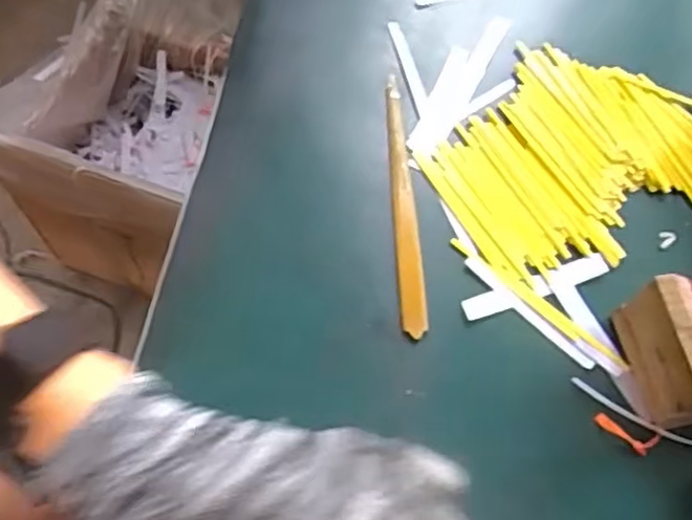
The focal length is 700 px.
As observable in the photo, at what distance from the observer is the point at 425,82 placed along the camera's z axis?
0.554 m

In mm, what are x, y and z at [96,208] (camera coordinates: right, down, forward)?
(-309, -64, 873)

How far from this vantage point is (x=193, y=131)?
3.719ft

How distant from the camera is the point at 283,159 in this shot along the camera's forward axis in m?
0.506

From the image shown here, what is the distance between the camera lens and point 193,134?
112.0 centimetres

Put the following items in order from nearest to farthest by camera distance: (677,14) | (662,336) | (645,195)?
(662,336), (645,195), (677,14)

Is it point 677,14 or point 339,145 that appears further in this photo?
point 677,14

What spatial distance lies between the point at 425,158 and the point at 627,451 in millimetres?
248

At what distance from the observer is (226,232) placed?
48.4cm

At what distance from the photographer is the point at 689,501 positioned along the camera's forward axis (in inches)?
17.12

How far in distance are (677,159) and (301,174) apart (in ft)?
0.954

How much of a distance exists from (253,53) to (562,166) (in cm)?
25.9

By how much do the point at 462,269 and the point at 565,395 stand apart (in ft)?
0.355

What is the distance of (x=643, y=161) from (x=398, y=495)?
37.6cm

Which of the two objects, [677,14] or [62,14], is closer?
[677,14]

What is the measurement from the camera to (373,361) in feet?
1.547

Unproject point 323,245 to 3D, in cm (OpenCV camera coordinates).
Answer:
(-1.6, -1.0, 48.8)

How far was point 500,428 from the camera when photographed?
1.494 feet

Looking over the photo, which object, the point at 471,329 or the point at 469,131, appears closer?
the point at 471,329

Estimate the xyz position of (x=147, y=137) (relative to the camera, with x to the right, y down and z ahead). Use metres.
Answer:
(-0.314, -0.193, 1.112)

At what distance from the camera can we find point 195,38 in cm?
116.3

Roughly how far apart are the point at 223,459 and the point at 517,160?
1.207ft

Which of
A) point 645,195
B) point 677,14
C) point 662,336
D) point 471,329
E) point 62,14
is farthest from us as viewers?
point 62,14
